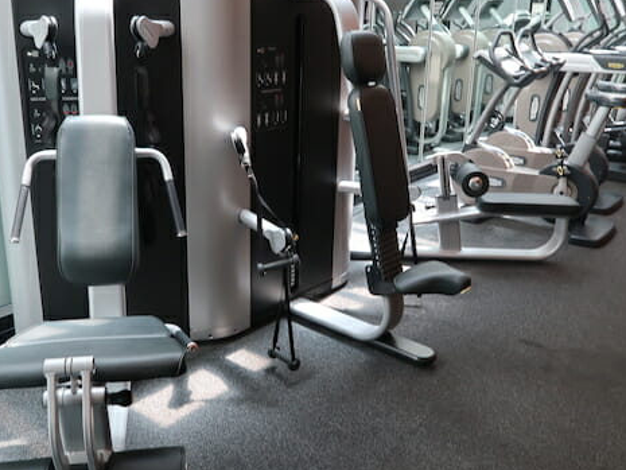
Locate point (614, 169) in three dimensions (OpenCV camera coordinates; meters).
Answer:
(2.80, -0.62, 6.23)

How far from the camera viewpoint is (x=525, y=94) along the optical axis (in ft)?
21.1

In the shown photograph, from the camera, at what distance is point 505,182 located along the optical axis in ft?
14.9

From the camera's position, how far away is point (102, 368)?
63.3 inches

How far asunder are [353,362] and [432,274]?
0.56 m

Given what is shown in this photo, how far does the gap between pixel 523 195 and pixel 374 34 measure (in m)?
1.77

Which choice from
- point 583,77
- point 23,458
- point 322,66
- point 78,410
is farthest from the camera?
point 583,77

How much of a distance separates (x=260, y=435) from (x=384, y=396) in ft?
1.76

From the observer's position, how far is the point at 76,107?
94.1 inches

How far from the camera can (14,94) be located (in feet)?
7.65

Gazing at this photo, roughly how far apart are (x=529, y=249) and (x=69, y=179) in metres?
3.00

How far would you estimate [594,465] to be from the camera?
218cm

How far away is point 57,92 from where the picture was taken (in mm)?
2315

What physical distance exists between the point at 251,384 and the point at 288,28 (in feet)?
4.91

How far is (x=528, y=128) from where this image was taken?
6447 mm

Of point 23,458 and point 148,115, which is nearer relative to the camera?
point 23,458

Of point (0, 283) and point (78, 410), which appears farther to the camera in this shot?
point (0, 283)

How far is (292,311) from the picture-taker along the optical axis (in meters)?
3.13

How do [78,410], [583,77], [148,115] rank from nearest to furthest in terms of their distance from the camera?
[78,410]
[148,115]
[583,77]

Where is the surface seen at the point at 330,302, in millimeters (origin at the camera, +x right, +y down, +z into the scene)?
(87, 347, 3348)

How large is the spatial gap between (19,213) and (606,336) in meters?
2.59

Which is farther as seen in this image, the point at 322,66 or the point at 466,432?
the point at 322,66

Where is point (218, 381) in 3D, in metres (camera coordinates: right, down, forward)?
(-0.38, 0.59, 2.57)
